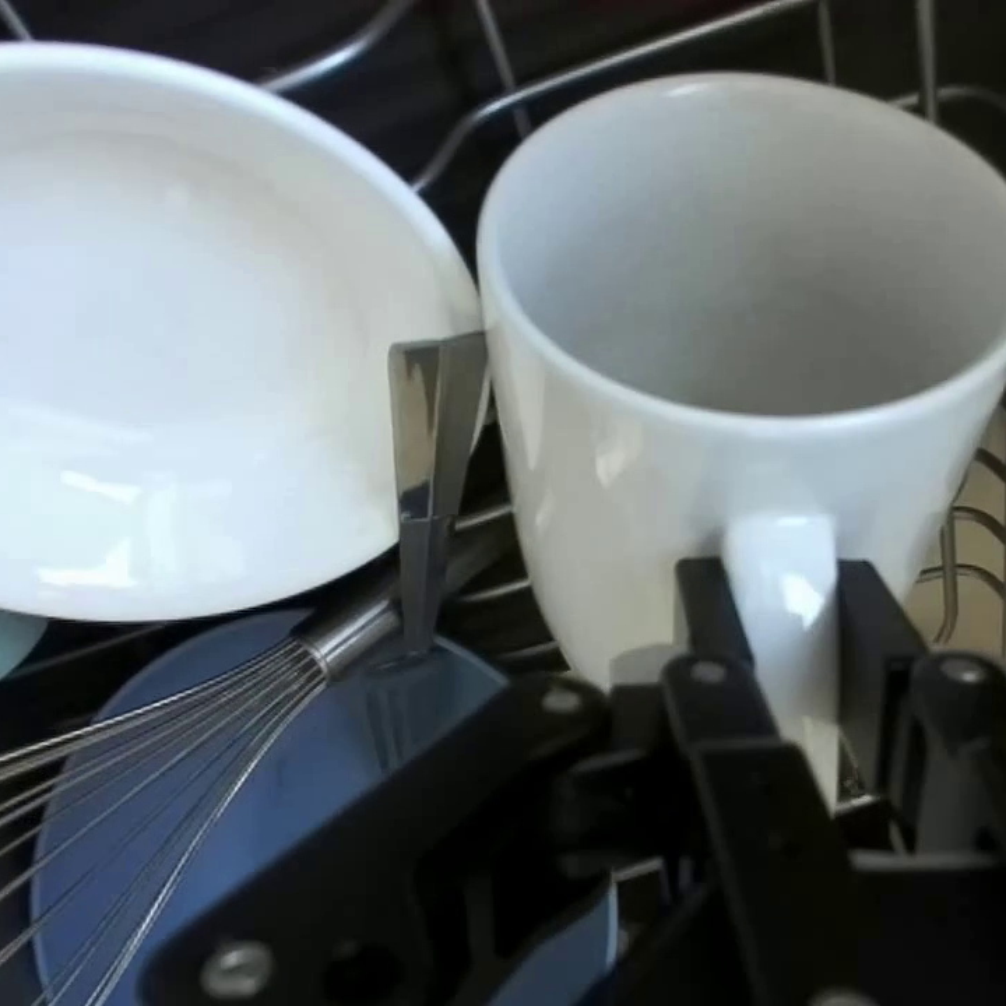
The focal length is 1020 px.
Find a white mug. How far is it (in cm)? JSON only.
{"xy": [760, 256], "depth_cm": 21.1}
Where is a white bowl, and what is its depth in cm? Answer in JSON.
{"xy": [70, 274], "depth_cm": 19.7}
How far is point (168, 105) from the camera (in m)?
0.167
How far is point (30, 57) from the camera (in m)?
0.153
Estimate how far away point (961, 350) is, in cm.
18.6
